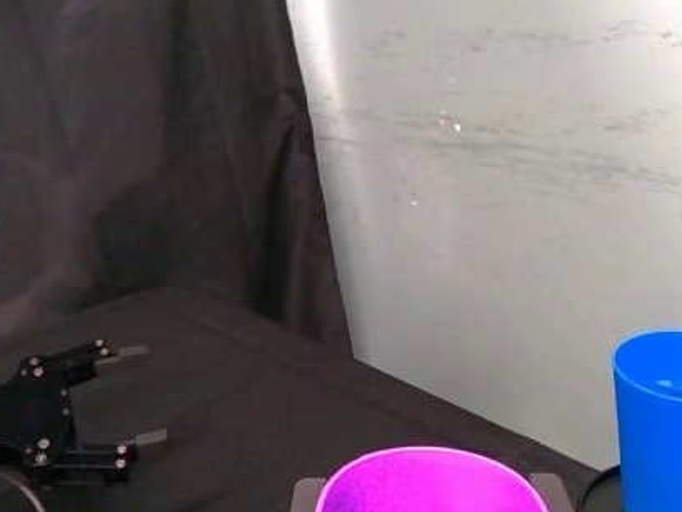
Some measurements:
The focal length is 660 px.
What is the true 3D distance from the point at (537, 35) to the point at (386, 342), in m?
Approx. 0.559 meters
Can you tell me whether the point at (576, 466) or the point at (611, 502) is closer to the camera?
The point at (611, 502)
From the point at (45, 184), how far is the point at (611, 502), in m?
Approx. 0.739 meters
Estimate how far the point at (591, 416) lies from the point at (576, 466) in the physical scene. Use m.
Approx. 0.382 meters
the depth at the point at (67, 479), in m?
Approx. 0.382 meters
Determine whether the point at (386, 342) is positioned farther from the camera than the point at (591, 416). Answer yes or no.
Yes
